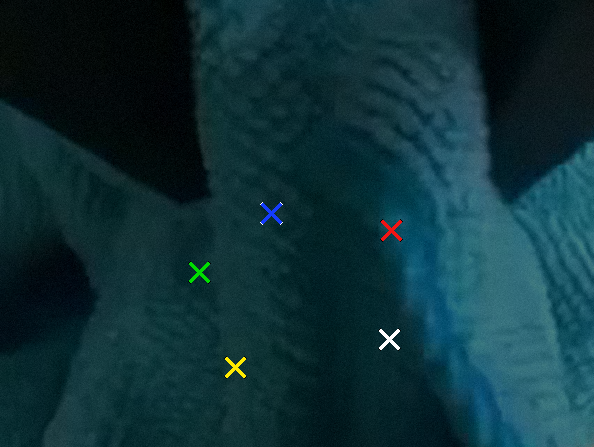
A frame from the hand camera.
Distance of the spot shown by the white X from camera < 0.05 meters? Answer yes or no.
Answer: No.
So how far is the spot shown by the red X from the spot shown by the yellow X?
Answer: 0.02 meters.
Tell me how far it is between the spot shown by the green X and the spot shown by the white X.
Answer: 0.02 meters.
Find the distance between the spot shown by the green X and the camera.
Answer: 0.09 meters.
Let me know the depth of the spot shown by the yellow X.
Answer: 0.09 meters.
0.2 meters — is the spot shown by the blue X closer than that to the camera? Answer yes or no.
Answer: Yes.
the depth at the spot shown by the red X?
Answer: 0.07 meters.
